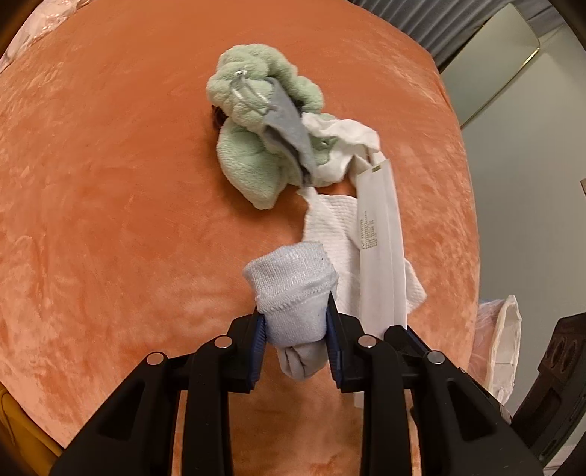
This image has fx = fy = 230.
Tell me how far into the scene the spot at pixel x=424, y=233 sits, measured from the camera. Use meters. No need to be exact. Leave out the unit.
0.28

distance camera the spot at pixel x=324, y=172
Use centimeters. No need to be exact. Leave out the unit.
21

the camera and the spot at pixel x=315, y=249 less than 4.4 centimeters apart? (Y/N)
N.

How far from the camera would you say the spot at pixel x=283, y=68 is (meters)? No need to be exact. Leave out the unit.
0.18

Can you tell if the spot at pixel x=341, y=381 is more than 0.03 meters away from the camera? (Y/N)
Y.

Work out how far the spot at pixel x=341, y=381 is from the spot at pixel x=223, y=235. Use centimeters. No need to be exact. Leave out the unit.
16

